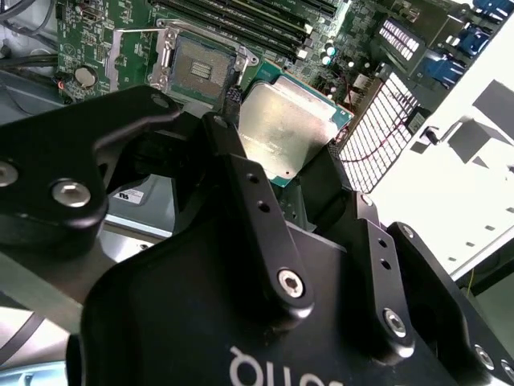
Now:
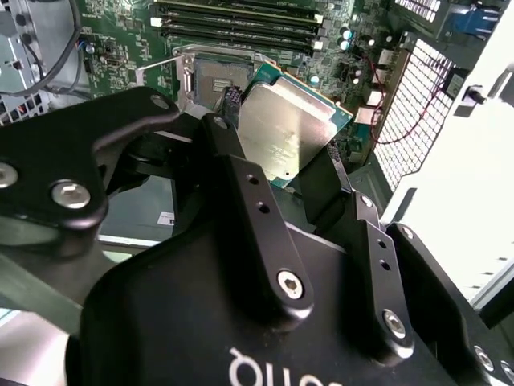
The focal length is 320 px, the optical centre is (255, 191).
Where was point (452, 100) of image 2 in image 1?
[411, 136]
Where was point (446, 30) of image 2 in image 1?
[419, 71]
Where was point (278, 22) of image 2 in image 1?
[269, 21]
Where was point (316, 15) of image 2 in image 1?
[306, 25]
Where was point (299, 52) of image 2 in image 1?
[282, 56]
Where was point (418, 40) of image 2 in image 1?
[392, 73]
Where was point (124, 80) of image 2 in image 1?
[98, 38]
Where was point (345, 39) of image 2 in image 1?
[328, 54]
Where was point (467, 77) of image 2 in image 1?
[427, 118]
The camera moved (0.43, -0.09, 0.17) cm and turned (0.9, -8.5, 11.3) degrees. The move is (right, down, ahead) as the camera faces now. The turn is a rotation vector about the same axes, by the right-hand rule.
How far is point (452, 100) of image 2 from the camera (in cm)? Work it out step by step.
In image 1: (411, 136)
Lens distortion: small
With the camera's turn undone = (411, 136) rotated by (-0.9, 8.5, -11.3) degrees = (459, 100)
Parallax in x = 459 - 452 = 7 px, too small to triangulate
Depth by eye ≈ 18.6 cm
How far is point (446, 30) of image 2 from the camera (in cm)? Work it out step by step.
In image 1: (419, 71)
Lens distortion: small
With the camera's turn undone = (419, 71) rotated by (-0.9, 8.5, -11.3) degrees = (453, 29)
Parallax in x = 453 - 446 = 7 px, too small to triangulate
Depth by eye ≈ 19.3 cm
